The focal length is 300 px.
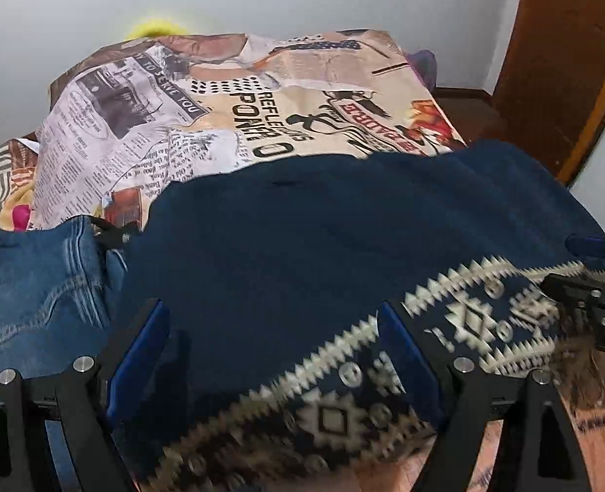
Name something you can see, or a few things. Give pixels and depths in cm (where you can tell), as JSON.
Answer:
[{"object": "newspaper-print bedsheet", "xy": [224, 103], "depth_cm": 41.2}, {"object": "large navy blue cloth", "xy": [322, 240]}]

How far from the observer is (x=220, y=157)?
0.939ft

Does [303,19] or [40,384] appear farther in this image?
[303,19]

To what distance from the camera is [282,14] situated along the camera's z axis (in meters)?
1.004

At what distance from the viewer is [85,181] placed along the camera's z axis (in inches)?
11.67

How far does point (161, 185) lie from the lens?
315mm

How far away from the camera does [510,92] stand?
148.6 centimetres

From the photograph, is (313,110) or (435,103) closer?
(313,110)

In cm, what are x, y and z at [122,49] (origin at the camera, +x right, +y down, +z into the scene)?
(-31.7, -34.9, 38.4)

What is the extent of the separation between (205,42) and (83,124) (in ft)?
0.974

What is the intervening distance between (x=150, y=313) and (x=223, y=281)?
60 mm

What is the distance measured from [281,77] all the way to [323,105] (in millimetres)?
92

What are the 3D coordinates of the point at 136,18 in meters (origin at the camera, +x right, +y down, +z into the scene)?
(-0.628, -0.878, 0.786)

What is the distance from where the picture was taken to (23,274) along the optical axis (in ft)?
0.571

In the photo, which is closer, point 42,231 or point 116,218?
point 42,231

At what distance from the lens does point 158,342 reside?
3.56 inches

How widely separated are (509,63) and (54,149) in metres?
2.328

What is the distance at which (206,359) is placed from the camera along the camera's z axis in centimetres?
12.4
